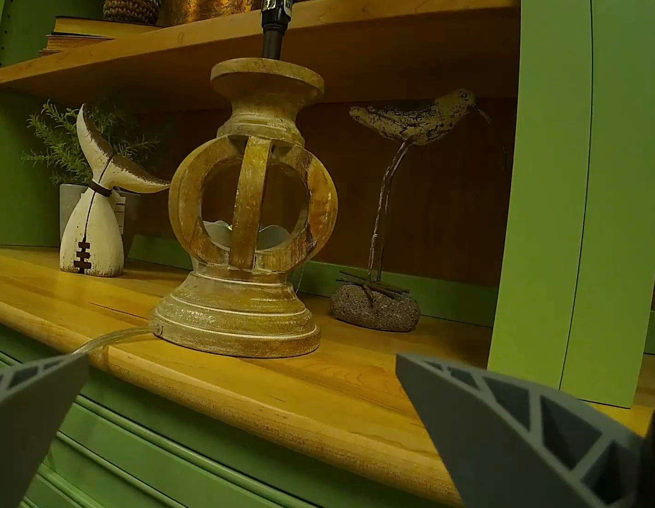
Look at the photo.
Operator: Does pixel (429,133) appear closer to the camera than pixel (25,450) in this picture? True or false?
Robot: false
Operator: distance from camera to pixel (438,12)? Answer in millimetres.
Robot: roughly 380 mm
Operator: Which is closer to where the photo was taken from, pixel (182,433) or pixel (77,96)?
Robot: pixel (182,433)
